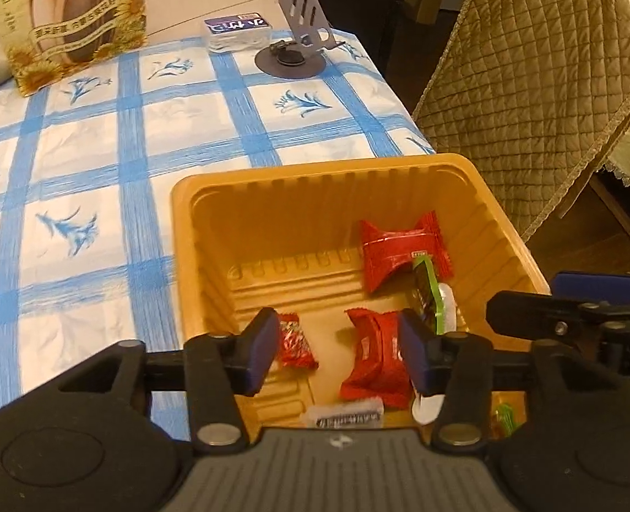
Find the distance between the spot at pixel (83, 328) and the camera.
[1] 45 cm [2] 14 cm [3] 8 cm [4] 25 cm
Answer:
4
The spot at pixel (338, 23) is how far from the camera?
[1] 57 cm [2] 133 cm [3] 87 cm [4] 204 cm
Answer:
3
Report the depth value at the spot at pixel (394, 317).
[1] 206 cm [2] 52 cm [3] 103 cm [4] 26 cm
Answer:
4
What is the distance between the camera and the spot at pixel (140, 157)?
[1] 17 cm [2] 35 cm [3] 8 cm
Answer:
2
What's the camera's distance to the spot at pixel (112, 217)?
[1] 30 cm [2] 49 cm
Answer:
1
